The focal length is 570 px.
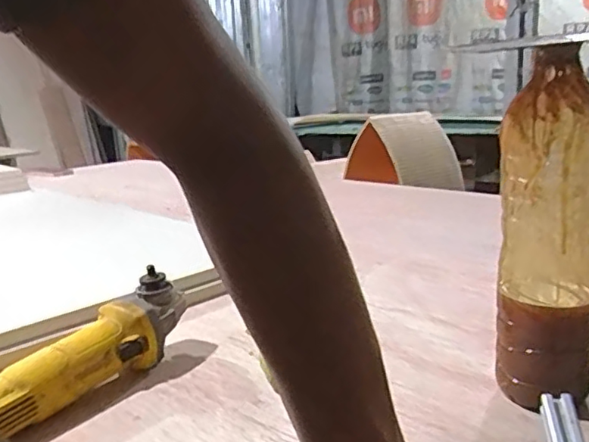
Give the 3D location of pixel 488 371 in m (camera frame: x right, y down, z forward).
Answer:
(0.200, 0.155, 0.575)

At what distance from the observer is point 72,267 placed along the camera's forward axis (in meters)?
2.018

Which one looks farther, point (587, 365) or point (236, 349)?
point (236, 349)

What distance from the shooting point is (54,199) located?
1.968 meters

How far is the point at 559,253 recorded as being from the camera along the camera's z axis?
1.487ft

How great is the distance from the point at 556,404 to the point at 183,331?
47.2cm

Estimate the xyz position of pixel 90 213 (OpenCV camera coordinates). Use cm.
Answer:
(-70.7, -2.4, 203.5)

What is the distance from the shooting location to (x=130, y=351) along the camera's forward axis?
60.1 cm

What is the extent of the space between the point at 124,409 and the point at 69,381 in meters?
0.058

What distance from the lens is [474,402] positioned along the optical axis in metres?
0.522

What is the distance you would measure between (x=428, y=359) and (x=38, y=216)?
172.7 centimetres

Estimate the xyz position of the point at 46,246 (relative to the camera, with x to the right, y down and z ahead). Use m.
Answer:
(-0.841, 0.088, 1.996)

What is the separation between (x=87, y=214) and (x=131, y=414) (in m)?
1.610

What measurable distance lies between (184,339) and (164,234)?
4.449 feet

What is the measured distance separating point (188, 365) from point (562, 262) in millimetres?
411

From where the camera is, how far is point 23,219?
198.5cm

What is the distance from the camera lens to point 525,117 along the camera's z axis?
0.468 meters

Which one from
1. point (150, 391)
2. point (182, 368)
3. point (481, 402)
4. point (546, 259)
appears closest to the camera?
point (546, 259)

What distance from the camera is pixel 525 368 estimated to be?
493 mm

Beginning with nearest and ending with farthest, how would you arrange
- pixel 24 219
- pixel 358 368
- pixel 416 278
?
pixel 358 368 → pixel 416 278 → pixel 24 219

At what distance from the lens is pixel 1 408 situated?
494mm

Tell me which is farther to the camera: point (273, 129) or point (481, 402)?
point (481, 402)

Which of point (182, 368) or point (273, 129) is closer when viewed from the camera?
point (273, 129)
